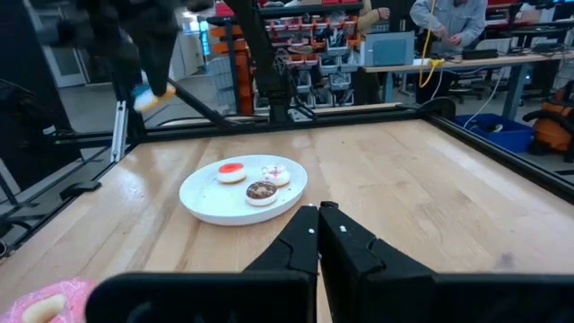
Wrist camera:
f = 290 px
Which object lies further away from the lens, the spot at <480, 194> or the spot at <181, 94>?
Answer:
The spot at <181, 94>
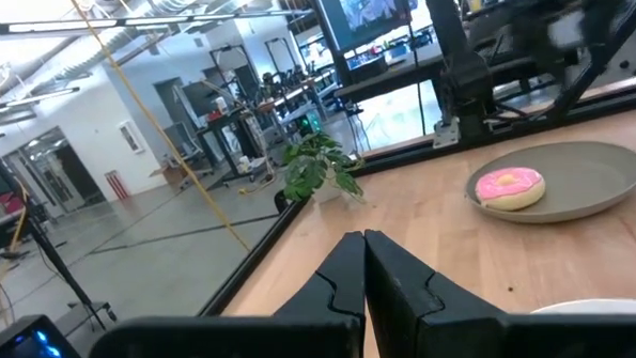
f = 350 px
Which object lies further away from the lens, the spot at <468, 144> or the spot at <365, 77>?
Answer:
The spot at <365, 77>
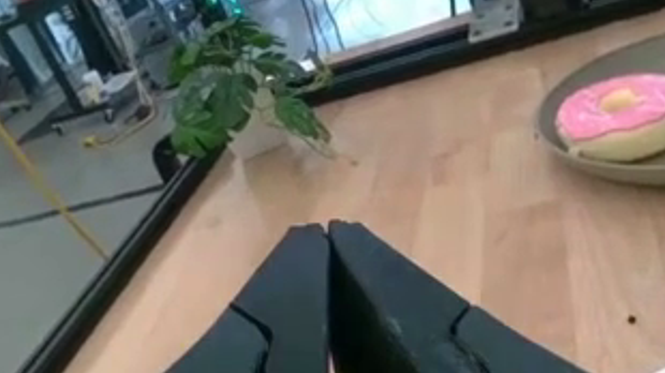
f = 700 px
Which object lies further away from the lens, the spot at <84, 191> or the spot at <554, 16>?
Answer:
The spot at <84, 191>
